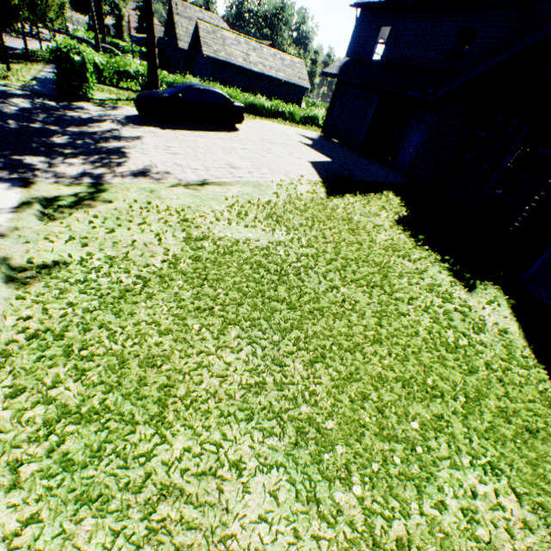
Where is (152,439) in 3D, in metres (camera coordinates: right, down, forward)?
(-1.24, 1.65, 2.78)

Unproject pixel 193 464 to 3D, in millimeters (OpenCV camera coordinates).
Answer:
(-804, 1849, 2695)

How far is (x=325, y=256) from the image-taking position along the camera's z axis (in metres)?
5.70

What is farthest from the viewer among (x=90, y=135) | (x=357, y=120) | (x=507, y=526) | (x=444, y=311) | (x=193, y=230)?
(x=357, y=120)

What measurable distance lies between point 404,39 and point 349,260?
15.0 m

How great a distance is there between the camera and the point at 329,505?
2.57m

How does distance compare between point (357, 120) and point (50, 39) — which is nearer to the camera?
point (357, 120)

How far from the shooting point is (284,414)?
3.20 meters

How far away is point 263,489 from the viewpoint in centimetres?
265

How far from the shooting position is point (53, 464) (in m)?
2.43

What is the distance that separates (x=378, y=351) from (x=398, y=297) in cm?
141

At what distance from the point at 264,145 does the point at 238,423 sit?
470 inches

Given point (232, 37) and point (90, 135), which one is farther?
point (232, 37)

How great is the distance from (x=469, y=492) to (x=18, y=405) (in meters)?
4.63

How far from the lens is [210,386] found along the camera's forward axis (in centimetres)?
334

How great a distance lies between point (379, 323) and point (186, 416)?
3134 millimetres

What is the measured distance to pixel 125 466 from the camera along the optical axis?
2.51 metres

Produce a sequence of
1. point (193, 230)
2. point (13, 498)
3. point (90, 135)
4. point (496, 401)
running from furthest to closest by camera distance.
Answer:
point (90, 135), point (193, 230), point (496, 401), point (13, 498)

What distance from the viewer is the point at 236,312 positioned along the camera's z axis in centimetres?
418

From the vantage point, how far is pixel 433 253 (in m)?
6.66

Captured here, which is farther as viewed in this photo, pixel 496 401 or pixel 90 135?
pixel 90 135

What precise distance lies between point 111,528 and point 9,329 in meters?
2.60

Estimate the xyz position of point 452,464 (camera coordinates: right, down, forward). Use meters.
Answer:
(1.95, 2.08, 3.03)
